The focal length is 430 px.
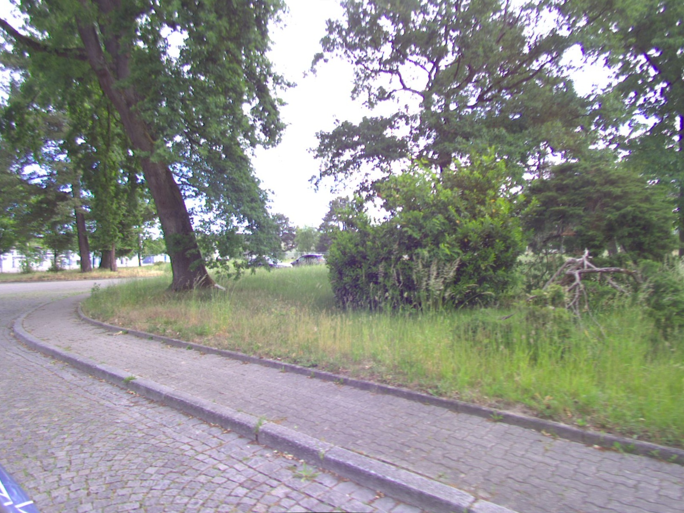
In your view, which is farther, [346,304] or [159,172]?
[159,172]

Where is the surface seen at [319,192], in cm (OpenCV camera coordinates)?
(-129, -348, 2372)

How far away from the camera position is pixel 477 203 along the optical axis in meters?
9.88

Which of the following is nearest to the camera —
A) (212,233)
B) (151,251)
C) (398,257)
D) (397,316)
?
(397,316)

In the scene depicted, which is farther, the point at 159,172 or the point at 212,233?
the point at 159,172

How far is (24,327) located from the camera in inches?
371

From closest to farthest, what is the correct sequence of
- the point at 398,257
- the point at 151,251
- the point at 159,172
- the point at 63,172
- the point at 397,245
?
the point at 397,245 → the point at 398,257 → the point at 159,172 → the point at 63,172 → the point at 151,251

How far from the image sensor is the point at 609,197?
941 cm

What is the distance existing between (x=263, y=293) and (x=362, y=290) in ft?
18.3

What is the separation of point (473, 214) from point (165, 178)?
9392 mm

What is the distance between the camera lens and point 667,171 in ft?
76.8

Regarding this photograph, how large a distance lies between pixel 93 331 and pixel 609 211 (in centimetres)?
1104

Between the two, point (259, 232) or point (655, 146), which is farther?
point (655, 146)

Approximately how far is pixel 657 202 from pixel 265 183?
36.1 feet

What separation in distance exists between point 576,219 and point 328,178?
467 inches

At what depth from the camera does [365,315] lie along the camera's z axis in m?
8.68

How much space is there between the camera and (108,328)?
28.3 ft

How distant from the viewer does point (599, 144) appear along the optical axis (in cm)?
1318

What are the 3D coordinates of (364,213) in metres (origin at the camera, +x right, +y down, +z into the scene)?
(0.50, -0.98, 9.88)

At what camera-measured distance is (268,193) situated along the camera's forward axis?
15091mm

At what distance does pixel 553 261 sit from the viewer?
1139cm

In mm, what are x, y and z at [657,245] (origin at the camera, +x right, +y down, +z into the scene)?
(6609, -233, 9180)

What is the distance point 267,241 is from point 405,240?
4931 millimetres
